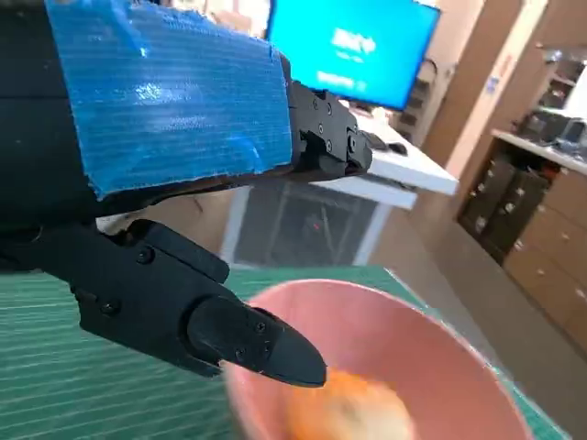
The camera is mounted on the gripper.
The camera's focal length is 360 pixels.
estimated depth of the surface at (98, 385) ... 269 mm
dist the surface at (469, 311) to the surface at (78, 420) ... 2129 mm
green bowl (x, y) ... No green bowl visible
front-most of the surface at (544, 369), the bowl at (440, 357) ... The bowl at (440, 357)
